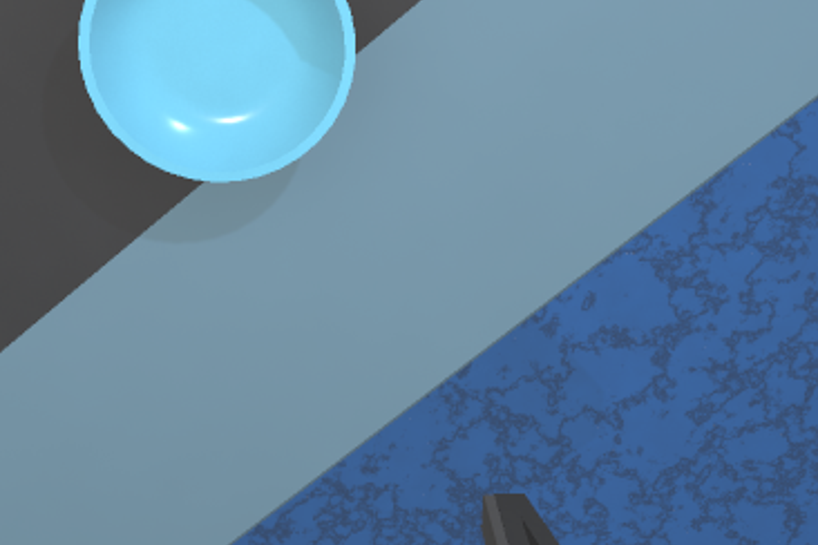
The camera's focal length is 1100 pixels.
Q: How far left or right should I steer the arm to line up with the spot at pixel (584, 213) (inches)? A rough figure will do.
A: Right: 4 inches
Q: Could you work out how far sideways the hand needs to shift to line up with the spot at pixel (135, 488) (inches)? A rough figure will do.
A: Left: 2 inches
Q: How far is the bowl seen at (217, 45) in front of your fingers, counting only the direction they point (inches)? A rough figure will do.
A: 8 inches
